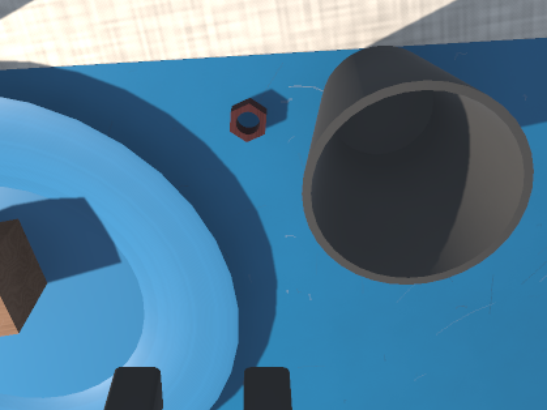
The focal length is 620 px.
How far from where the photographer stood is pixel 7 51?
269mm

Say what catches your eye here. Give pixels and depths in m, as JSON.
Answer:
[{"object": "plate", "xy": [85, 247], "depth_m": 0.313}, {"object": "cup", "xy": [411, 170], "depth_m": 0.269}, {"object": "nut", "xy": [246, 131], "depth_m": 0.280}]

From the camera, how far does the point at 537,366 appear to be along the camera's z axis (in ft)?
1.155

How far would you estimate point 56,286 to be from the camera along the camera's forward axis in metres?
0.325

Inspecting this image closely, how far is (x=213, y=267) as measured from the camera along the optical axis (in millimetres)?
303

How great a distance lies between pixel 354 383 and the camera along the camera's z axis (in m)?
0.360

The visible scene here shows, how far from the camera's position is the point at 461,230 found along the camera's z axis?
0.227 metres

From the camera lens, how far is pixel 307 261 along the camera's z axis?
1.050 feet

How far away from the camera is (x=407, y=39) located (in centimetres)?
26.5

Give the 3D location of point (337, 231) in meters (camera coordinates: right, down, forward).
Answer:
(0.023, 0.010, 0.224)
